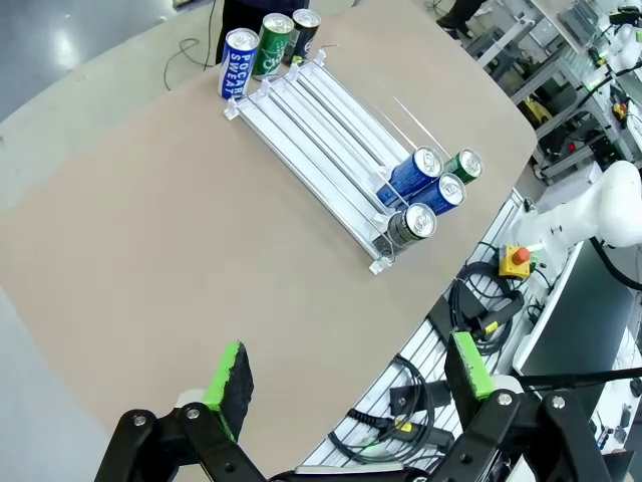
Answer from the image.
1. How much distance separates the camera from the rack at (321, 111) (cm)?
64.6 cm.
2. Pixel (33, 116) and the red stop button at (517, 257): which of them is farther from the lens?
Pixel (33, 116).
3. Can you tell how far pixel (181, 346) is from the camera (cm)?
47.5 cm.
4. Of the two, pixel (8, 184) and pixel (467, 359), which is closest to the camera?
Pixel (467, 359).
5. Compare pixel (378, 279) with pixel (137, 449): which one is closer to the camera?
Pixel (137, 449).
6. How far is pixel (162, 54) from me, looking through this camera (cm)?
157.1 cm.
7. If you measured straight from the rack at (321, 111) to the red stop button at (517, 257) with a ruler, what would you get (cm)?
57.6 cm.
